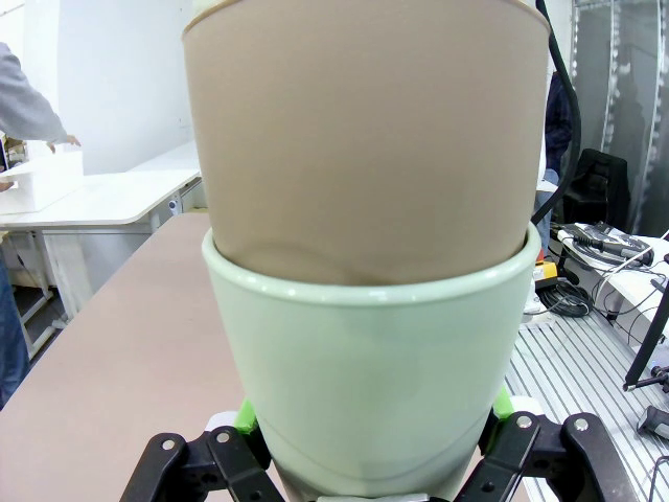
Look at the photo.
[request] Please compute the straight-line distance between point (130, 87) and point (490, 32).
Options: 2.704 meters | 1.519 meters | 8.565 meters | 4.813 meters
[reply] 2.704 meters
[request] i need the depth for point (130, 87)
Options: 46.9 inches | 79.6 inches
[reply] 79.6 inches
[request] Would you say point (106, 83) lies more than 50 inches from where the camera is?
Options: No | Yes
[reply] Yes
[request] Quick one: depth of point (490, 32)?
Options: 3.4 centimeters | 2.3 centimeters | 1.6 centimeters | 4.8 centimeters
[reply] 4.8 centimeters
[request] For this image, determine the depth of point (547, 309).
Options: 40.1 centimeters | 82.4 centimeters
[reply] 82.4 centimeters
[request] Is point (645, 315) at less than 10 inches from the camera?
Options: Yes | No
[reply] No
